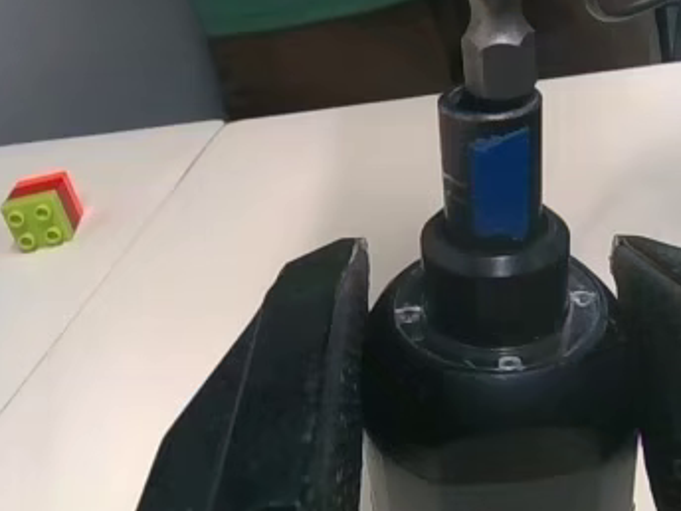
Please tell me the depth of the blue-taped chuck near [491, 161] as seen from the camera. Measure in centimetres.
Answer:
Close to 7.2 centimetres.
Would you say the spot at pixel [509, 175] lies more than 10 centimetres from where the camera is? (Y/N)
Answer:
N
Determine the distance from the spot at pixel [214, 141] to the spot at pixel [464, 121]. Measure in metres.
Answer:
approx 0.545 metres
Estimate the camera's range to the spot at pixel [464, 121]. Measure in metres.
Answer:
It's 0.071 metres away.
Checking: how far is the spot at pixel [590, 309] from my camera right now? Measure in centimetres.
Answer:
Maybe 8.2 centimetres.
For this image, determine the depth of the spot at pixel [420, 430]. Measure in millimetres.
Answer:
It's 80 millimetres away.
